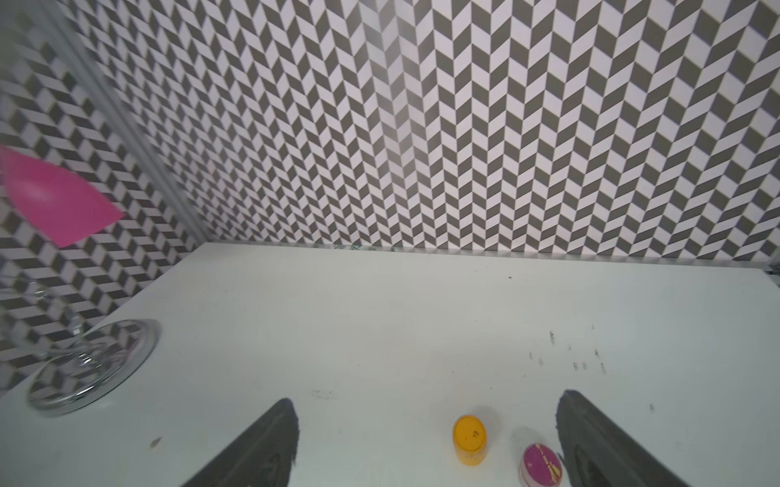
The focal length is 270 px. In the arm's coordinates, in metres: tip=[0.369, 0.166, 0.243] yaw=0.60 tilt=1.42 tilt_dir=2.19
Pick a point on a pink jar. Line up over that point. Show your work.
Pink jar: pixel (542, 464)
Spot straight below the gripper: below the image
Offset right in the image ≈ 0.091 m
Offset up in the image ≈ 0.049 m
Image right, in the arm's axes = (cos(yaw), sin(yaw)) = (cos(0.60), sin(0.60)) = (0.825, 0.565)
Image up, in the arm's axes = (-sin(yaw), cos(yaw)) = (-0.565, 0.825)
Move = offset right · image right + offset up · image up = 0.091 · (0.825, 0.565) + 0.049 · (-0.565, 0.825) = (0.047, 0.092) m
New position = tip + move = (0.369, 0.166) + (0.047, 0.092) = (0.416, 0.258) m
Distance to move = √(0.047² + 0.092²) = 0.103 m
Lined up before the move (within 0.02 m)? 0.103 ≥ 0.02, so no
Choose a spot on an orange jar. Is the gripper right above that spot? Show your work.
Orange jar: pixel (469, 438)
Spot straight below the gripper: below the image
Offset right in the image ≈ 0.031 m
Offset up in the image ≈ 0.075 m
Image right, in the arm's axes = (cos(yaw), sin(yaw)) = (cos(0.60), sin(0.60)) = (0.825, 0.565)
Image up, in the arm's axes = (-sin(yaw), cos(yaw)) = (-0.565, 0.825)
Move = offset right · image right + offset up · image up = 0.031 · (0.825, 0.565) + 0.075 · (-0.565, 0.825) = (-0.017, 0.079) m
New position = tip + move = (0.369, 0.166) + (-0.017, 0.079) = (0.352, 0.245) m
Distance to move = √((-0.017)² + 0.079²) = 0.081 m
Lined up (within 0.02 m)? 0.081 ≥ 0.02, so no
